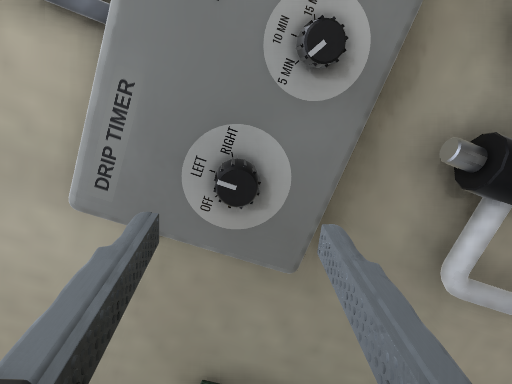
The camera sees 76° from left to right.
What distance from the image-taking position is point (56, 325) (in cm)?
8.3

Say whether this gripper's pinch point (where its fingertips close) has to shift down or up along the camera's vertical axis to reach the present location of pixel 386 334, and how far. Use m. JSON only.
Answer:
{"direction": "down", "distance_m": 0.020}

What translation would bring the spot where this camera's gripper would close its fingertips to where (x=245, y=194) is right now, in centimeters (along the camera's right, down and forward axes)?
(0.0, -1.9, 6.8)

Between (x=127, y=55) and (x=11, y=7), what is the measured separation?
13.7 cm

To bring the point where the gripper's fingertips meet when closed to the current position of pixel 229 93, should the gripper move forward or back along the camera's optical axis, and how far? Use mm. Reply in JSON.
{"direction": "forward", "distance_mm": 68}

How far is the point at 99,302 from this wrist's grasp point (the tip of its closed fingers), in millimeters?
82

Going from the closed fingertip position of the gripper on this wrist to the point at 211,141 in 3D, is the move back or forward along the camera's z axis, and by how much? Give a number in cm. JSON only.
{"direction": "forward", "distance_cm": 7.7}

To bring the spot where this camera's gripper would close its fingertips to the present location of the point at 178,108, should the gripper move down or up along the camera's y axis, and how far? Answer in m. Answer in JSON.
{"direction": "up", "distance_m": 0.081}

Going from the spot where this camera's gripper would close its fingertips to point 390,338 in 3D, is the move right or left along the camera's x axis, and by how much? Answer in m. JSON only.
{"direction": "right", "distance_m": 0.045}

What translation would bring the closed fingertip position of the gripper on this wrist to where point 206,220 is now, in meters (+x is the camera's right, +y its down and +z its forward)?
(-0.032, 0.002, 0.097)

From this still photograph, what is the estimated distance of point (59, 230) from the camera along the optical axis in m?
0.33

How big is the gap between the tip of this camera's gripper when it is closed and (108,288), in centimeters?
7.6

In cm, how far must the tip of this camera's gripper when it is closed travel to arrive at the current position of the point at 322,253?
4.2

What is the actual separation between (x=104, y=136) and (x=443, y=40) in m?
0.30

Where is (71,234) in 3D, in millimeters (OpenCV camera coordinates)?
(-189, 44, 336)

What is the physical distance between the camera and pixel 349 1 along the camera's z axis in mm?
220

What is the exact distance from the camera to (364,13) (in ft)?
0.73

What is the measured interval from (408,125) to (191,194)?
22.0 cm

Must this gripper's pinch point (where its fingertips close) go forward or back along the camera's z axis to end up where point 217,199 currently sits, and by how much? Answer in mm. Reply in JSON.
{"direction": "forward", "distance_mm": 92}

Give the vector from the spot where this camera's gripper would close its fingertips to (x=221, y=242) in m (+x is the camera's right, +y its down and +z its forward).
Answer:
(-0.021, 0.021, 0.105)
